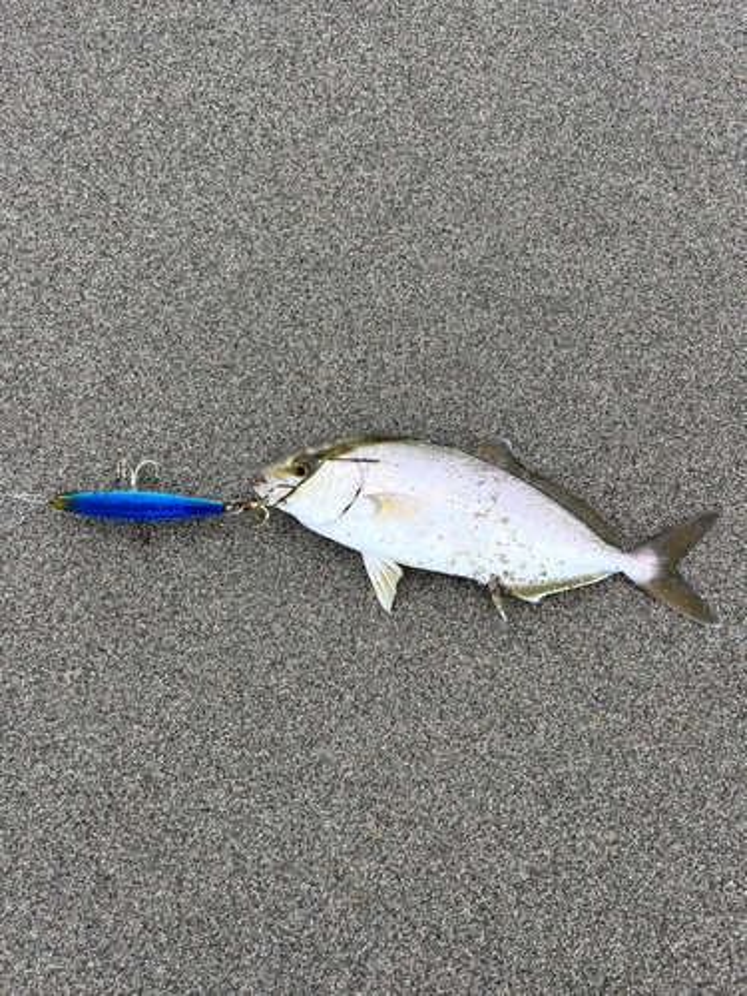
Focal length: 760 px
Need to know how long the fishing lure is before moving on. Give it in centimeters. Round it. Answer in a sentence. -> The length of the fishing lure is about 15 cm.
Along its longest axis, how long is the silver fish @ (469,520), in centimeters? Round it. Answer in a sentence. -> Taking its longest dimension, the silver fish @ (469,520) measures about 29 cm.
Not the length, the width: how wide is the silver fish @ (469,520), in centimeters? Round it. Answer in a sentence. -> The breadth of the silver fish @ (469,520) is about 8 cm.
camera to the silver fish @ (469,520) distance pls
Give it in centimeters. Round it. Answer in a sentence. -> The range from the camera to the silver fish @ (469,520) is 45 cm.
